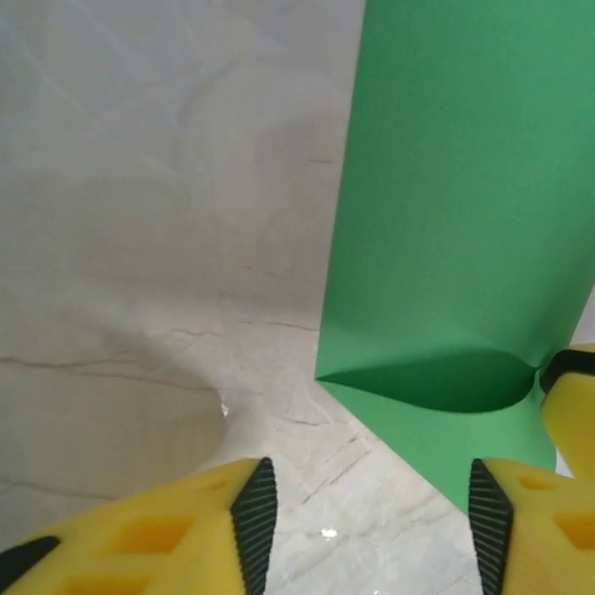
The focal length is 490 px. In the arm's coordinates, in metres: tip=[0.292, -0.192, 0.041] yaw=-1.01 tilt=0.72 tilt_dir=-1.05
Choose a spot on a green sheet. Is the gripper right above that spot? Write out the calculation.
Green sheet: pixel (505, 118)
Where the gripper would land: (300, 421)
Offset right in the picture ≈ 0.058 m
Offset up in the picture ≈ 0.059 m
Picture right, in the arm's axes = (cos(yaw), sin(yaw)) = (cos(-1.01), sin(-1.01)) = (0.532, -0.847)
Picture up, in the arm's axes = (-sin(yaw), cos(yaw)) = (0.847, 0.532)
Move = offset right × picture right + offset up × picture up = 0.058 × (0.532, -0.847) + 0.059 × (0.847, 0.532) = (0.081, -0.018) m
Goal = tip + move = (0.292, -0.192) + (0.081, -0.018) = (0.373, -0.210) m
Distance to move = √(0.081² + (-0.018)²) = 0.083 m
Lined up (within 0.02 m)? 0.083 ≥ 0.02, so no
